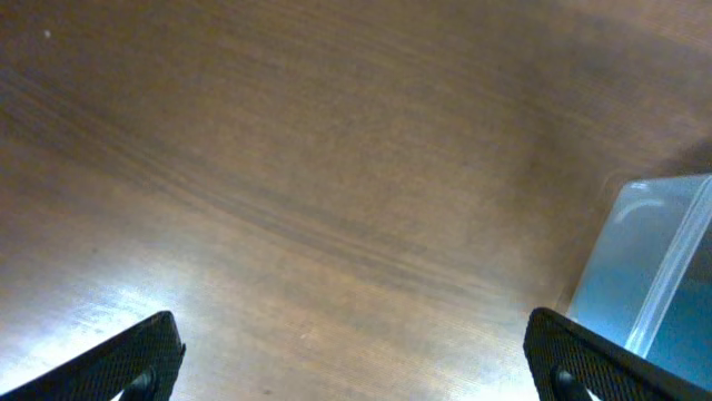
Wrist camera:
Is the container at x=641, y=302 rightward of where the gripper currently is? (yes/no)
yes
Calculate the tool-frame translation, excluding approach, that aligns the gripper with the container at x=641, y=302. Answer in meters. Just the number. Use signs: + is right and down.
0.165, 0.071
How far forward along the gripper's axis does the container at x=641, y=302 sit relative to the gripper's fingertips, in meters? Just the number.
0.089
